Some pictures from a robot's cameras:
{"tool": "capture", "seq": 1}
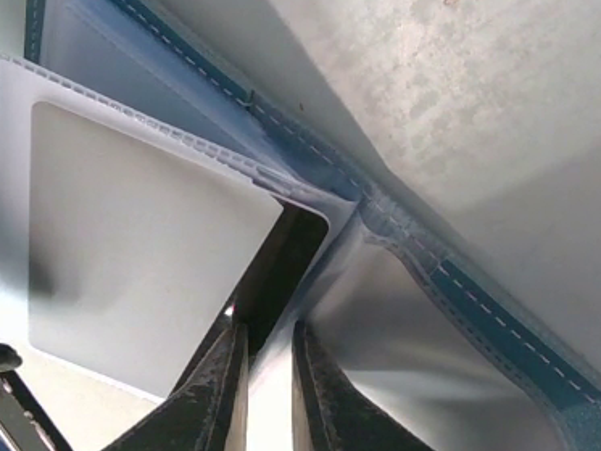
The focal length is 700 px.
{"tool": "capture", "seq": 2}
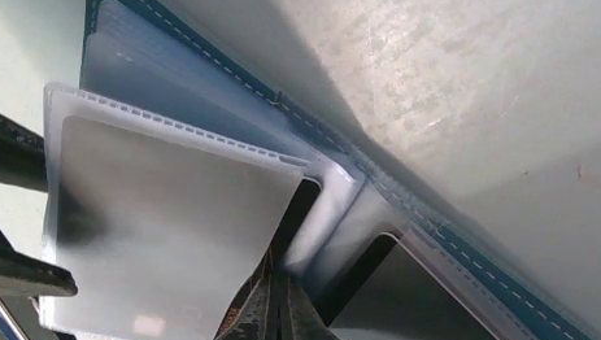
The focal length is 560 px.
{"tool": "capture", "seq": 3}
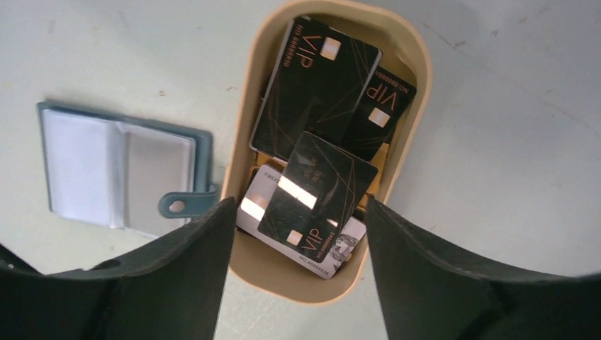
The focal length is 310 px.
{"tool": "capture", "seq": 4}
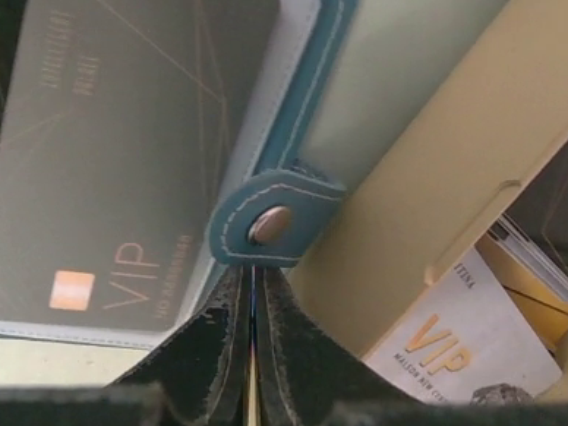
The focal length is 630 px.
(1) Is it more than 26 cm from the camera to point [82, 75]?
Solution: No
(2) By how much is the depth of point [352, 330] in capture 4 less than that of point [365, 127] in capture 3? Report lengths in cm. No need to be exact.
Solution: 6 cm
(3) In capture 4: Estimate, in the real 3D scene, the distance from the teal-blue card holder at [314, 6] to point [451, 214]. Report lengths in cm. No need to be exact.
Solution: 5 cm
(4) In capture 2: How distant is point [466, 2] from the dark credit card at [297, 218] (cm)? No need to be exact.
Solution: 6 cm
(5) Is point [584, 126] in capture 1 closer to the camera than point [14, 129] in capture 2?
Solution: Yes
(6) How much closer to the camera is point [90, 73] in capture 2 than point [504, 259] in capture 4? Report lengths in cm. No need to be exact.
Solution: 4 cm
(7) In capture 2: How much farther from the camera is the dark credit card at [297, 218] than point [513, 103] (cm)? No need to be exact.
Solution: 3 cm
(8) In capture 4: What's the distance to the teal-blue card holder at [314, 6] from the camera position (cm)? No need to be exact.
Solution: 13 cm
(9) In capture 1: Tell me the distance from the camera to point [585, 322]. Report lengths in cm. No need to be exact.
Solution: 11 cm
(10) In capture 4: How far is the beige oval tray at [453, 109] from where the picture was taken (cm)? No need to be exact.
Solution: 14 cm
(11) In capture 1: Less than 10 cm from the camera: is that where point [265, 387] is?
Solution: No
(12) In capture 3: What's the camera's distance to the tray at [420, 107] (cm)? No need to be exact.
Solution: 16 cm
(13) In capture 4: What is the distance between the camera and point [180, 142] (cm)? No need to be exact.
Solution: 14 cm
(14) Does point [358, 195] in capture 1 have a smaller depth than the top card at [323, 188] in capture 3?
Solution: Yes
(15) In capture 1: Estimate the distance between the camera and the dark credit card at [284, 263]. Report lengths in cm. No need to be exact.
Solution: 13 cm
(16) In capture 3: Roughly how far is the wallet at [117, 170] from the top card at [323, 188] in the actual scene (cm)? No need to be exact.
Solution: 18 cm
